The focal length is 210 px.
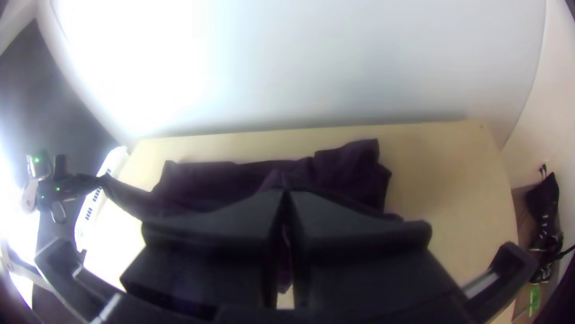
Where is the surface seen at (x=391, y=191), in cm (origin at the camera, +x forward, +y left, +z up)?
(30.8, -17.4, -9.0)

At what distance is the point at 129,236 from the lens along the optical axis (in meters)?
0.409

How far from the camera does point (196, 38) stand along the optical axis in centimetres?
45.6

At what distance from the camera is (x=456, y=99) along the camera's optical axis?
0.415m

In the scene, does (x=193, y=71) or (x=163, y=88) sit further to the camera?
(x=163, y=88)

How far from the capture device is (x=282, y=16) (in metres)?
0.383

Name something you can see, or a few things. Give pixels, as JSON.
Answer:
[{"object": "bright green strip", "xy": [535, 299]}]

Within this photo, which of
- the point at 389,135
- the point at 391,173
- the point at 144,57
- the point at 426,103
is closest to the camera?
the point at 391,173

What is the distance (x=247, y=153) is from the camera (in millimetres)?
475

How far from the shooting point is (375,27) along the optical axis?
356 mm

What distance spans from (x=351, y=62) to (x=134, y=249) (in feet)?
2.419

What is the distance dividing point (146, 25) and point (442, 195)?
819 millimetres

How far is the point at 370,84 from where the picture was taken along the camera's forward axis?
467 mm

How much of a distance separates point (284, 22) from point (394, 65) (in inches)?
10.46

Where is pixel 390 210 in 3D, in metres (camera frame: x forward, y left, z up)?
(0.288, -0.166, -0.117)

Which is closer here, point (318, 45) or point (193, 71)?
point (318, 45)

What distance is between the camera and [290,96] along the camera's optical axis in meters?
0.555

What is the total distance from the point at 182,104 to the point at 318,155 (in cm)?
56.1
